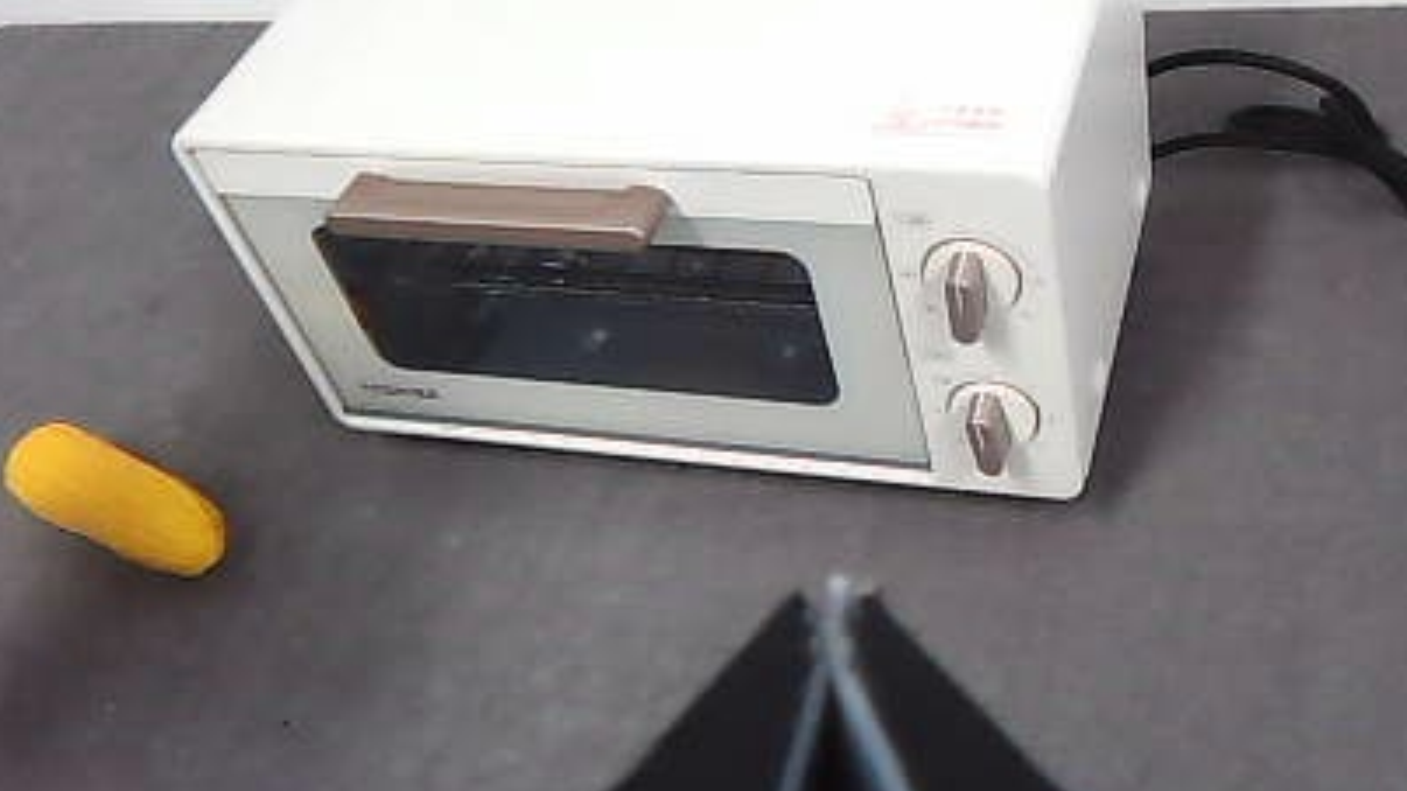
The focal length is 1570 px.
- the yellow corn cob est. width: 4.2cm
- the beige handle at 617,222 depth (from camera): 57.6cm
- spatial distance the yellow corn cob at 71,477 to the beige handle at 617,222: 34.1cm
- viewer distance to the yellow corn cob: 74.1cm
